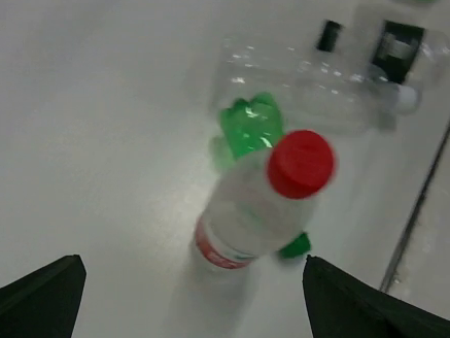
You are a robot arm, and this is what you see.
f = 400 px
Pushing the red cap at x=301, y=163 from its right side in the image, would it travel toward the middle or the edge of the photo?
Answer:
the middle
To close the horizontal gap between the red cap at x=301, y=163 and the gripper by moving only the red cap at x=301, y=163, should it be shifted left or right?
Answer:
left
